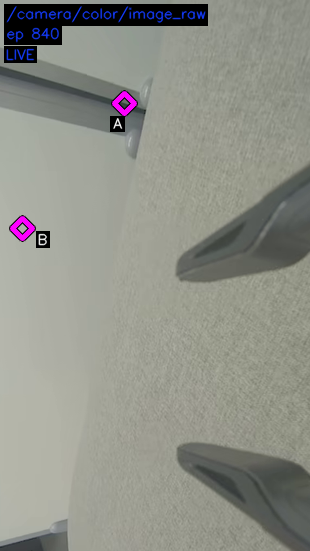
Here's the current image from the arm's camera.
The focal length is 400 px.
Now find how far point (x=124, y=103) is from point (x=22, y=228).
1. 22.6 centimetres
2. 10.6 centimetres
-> 1
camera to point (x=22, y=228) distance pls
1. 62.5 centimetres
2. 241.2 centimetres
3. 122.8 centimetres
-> 1
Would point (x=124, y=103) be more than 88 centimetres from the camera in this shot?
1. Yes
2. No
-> 2
